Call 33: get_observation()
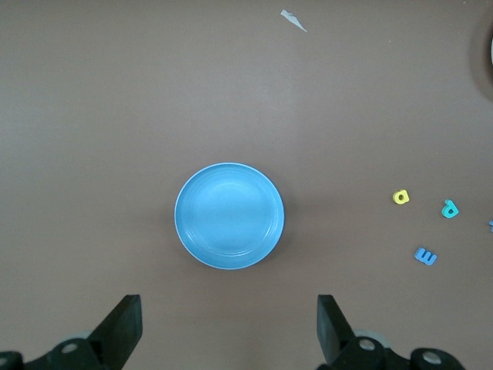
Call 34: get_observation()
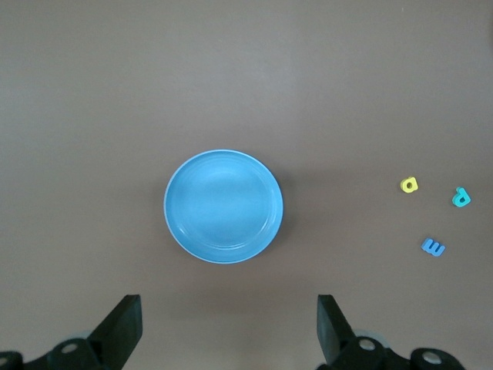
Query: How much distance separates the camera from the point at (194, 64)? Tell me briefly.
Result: Maybe 470 mm.
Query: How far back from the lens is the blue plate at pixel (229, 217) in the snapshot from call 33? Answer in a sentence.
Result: The camera is 553 mm from the blue plate at pixel (229, 217) in the snapshot from call 33.
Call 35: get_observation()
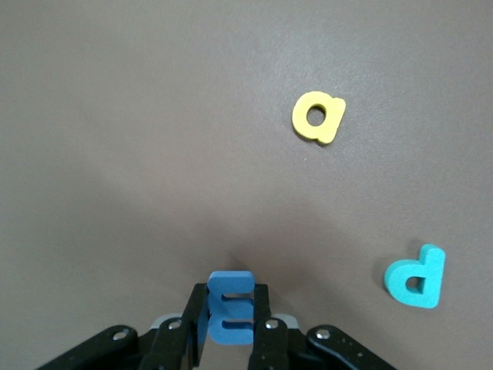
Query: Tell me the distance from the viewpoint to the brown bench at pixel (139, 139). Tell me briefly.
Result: Approximately 174 mm.
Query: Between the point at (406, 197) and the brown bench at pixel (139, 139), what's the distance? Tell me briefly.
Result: About 151 mm.
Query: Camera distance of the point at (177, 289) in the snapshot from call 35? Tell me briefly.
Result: That's 174 mm.
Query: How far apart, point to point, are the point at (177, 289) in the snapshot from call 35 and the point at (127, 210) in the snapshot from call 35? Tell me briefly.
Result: It comes to 55 mm.
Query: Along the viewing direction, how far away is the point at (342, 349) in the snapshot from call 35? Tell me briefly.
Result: Maybe 100 mm.
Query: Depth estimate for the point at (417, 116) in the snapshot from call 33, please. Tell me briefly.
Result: 534 mm from the camera.
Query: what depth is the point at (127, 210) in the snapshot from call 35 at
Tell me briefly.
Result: Looks like 176 mm.
